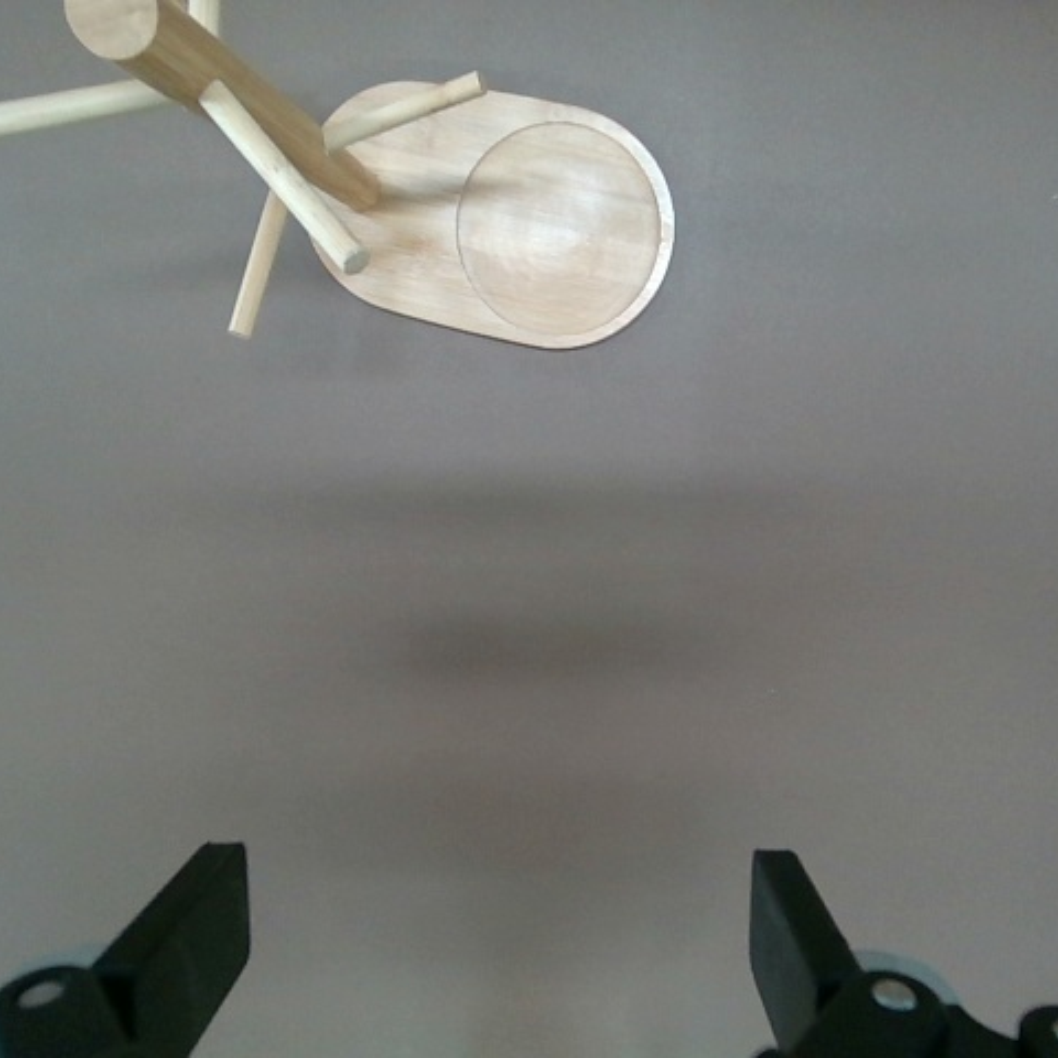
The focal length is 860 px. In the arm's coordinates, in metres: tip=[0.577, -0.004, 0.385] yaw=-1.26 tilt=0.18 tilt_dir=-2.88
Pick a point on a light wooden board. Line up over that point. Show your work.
Light wooden board: pixel (519, 225)
Going straight down, the gripper lands at: (545, 474)
Offset right in the image ≈ -0.011 m
Offset up in the image ≈ 0.148 m
Image right, in the arm's axes = (cos(yaw), sin(yaw)) = (cos(-1.26), sin(-1.26)) = (0.306, -0.952)
Image up, in the arm's axes = (-sin(yaw), cos(yaw)) = (0.952, 0.306)
Move = offset right × image right + offset up × image up = -0.011 × (0.306, -0.952) + 0.148 × (0.952, 0.306) = (0.138, 0.056) m
New position = tip + move = (0.577, -0.004) + (0.138, 0.056) = (0.715, 0.052) m
Distance to move = √(0.138² + 0.056²) = 0.149 m
Lined up to begin with (within 0.02 m)? 0.149 ≥ 0.02, so no
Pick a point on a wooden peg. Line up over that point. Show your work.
Wooden peg: pixel (150, 38)
Going straight down, the gripper lands at: (545, 474)
Offset right in the image ≈ -0.093 m
Offset up in the image ≈ 0.173 m
Image right, in the arm's axes = (cos(yaw), sin(yaw)) = (cos(-1.26), sin(-1.26)) = (0.306, -0.952)
Image up, in the arm's axes = (-sin(yaw), cos(yaw)) = (0.952, 0.306)
Move = offset right × image right + offset up × image up = -0.093 × (0.306, -0.952) + 0.173 × (0.952, 0.306) = (0.136, 0.141) m
New position = tip + move = (0.577, -0.004) + (0.136, 0.141) = (0.713, 0.137) m
Distance to move = √(0.136² + 0.141²) = 0.196 m
Lined up to begin with (within 0.02 m)? 0.196 ≥ 0.02, so no
